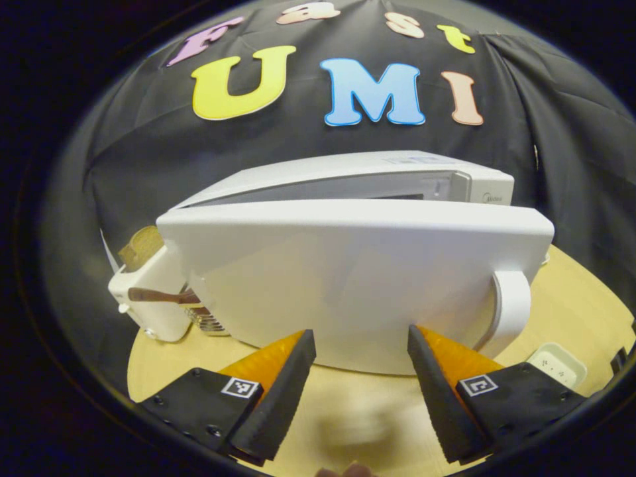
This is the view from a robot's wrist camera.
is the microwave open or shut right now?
the microwave is open, with its door swung out.

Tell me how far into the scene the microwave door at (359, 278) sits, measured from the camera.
about 127 millimeters

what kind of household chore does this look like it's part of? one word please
cooking

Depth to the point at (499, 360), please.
about 175 millimeters

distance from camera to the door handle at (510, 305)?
about 78 millimeters

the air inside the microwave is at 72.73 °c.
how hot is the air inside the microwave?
the air inside the microwave is at 72.73 °c.

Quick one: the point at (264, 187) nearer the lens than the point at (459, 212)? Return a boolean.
false

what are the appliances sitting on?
a light wood-coloured table

